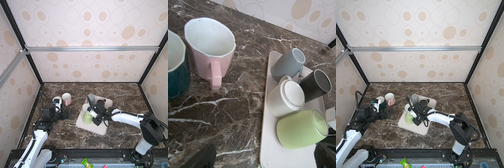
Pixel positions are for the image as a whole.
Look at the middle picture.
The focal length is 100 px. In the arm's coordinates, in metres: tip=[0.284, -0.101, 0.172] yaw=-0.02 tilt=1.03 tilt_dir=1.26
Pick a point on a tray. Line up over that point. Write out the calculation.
Tray: pixel (278, 159)
Going straight down, the gripper lands at: (231, 150)
Offset right in the picture ≈ 0.122 m
Offset up in the picture ≈ -0.018 m
Picture right, in the arm's axes = (cos(yaw), sin(yaw)) = (cos(-0.02), sin(-0.02)) = (1.000, -0.020)
Picture up, in the arm's axes = (-sin(yaw), cos(yaw)) = (0.020, 1.000)
Move = offset right × picture right + offset up × picture up = 0.122 × (1.000, -0.020) + (-0.018) × (0.020, 1.000) = (0.122, -0.020) m
New position = tip + move = (0.284, -0.101) + (0.122, -0.020) = (0.406, -0.121) m
Distance to move = √(0.122² + (-0.020)²) = 0.124 m
Lined up already (within 0.02 m)? 0.124 ≥ 0.02, so no
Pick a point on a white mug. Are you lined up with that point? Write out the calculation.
White mug: pixel (284, 99)
Going straight down, the gripper lands at: (231, 150)
Offset right in the picture ≈ 0.096 m
Offset up in the picture ≈ 0.101 m
Picture right, in the arm's axes = (cos(yaw), sin(yaw)) = (cos(-0.02), sin(-0.02)) = (1.000, -0.020)
Picture up, in the arm's axes = (-sin(yaw), cos(yaw)) = (0.020, 1.000)
Move = offset right × picture right + offset up × picture up = 0.096 × (1.000, -0.020) + 0.101 × (0.020, 1.000) = (0.098, 0.099) m
New position = tip + move = (0.284, -0.101) + (0.098, 0.099) = (0.382, -0.002) m
Distance to move = √(0.098² + 0.099²) = 0.139 m
Lined up (within 0.02 m)? 0.139 ≥ 0.02, so no
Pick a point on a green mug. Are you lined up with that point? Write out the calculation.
Green mug: pixel (300, 129)
Going straight down, the gripper lands at: (231, 150)
Offset right in the picture ≈ 0.133 m
Offset up in the picture ≈ 0.040 m
Picture right, in the arm's axes = (cos(yaw), sin(yaw)) = (cos(-0.02), sin(-0.02)) = (1.000, -0.020)
Picture up, in the arm's axes = (-sin(yaw), cos(yaw)) = (0.020, 1.000)
Move = offset right × picture right + offset up × picture up = 0.133 × (1.000, -0.020) + 0.040 × (0.020, 1.000) = (0.134, 0.037) m
New position = tip + move = (0.284, -0.101) + (0.134, 0.037) = (0.418, -0.064) m
Distance to move = √(0.134² + 0.037²) = 0.139 m
Lined up (within 0.02 m)? 0.139 ≥ 0.02, so no
